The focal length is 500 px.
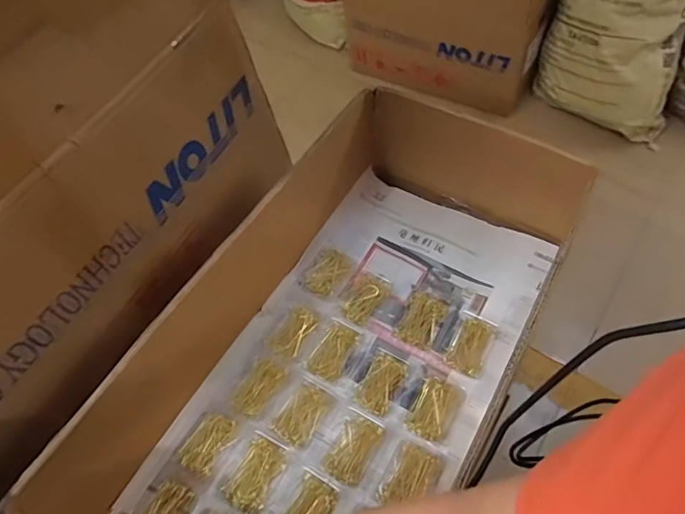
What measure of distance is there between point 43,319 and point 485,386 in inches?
19.54

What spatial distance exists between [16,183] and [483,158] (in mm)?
514

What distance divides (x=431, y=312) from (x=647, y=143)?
1328mm

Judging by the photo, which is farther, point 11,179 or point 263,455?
point 263,455

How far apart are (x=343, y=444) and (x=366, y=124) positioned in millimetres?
433

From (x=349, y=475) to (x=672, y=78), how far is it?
1.56 meters

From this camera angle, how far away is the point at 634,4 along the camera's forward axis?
130.0cm

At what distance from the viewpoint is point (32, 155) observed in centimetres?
46.3

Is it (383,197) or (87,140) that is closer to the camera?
(87,140)

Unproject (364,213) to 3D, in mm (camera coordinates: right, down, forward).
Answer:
(35, -67, 767)

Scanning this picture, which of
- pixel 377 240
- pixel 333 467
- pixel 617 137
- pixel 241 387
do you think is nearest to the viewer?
pixel 333 467

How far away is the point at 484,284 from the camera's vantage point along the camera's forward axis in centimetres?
68.1

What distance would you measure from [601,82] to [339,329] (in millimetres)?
1313

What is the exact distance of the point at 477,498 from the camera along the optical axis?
0.963 ft

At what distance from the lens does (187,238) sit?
2.224 feet

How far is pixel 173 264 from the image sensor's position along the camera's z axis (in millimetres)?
672

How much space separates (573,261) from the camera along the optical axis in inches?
48.19

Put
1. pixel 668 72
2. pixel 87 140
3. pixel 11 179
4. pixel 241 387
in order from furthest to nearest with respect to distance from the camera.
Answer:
pixel 668 72, pixel 241 387, pixel 87 140, pixel 11 179

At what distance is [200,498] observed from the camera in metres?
0.58

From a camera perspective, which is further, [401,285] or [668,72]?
[668,72]

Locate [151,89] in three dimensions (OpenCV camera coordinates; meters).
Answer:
(-0.205, -0.181, 0.556)

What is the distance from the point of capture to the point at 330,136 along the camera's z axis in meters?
0.61

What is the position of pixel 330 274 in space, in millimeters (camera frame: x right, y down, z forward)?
(-15, 24, 712)
